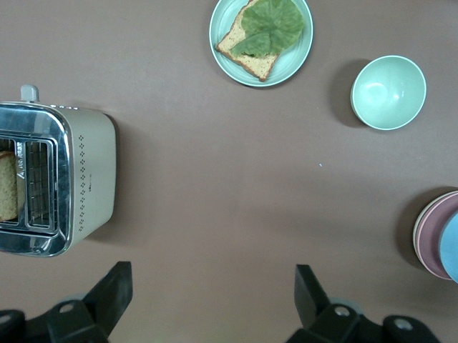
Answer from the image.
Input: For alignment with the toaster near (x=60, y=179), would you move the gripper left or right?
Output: Left for the toaster near (x=60, y=179).
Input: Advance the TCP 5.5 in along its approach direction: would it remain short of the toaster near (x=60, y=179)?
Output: Yes.
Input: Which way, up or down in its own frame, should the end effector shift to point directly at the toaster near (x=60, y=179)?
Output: Move the gripper up.
